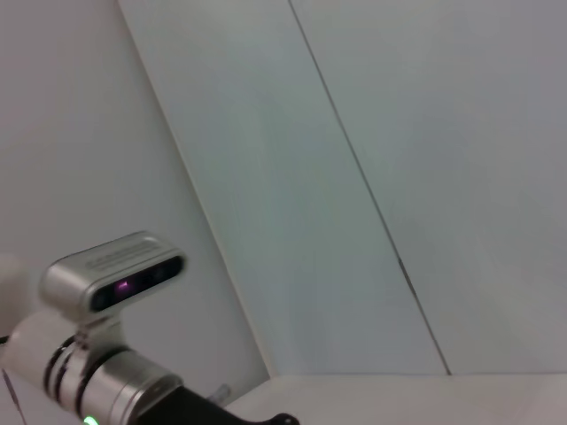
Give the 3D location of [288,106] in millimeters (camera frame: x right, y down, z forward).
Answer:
(-1, -158, 787)

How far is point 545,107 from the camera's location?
51.7cm

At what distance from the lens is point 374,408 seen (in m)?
0.68

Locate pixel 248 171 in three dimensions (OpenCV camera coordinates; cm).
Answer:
(-6.9, -7.2, 90.4)

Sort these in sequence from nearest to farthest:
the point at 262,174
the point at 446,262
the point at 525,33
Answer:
the point at 525,33 < the point at 446,262 < the point at 262,174

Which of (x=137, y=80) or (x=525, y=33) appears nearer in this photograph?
(x=525, y=33)

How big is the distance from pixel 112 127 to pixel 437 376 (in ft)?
2.22

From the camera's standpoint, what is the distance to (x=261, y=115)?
83.8 cm

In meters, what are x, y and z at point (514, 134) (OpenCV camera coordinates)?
(0.227, -0.081, 0.546)

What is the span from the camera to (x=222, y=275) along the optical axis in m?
1.03

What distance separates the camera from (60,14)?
0.95 m

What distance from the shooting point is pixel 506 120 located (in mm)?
549

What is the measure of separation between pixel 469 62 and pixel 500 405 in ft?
1.19

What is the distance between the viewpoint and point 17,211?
2.730 feet

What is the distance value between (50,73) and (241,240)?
1.418 ft

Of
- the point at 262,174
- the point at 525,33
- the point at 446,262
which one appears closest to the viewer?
the point at 525,33

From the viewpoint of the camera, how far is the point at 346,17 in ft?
2.19

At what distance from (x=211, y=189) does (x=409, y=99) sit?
48.1 cm

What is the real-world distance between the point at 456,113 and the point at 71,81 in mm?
670

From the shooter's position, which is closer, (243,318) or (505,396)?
(505,396)

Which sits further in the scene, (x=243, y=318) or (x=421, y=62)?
(x=243, y=318)

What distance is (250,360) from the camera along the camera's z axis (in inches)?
39.80

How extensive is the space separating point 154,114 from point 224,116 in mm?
188
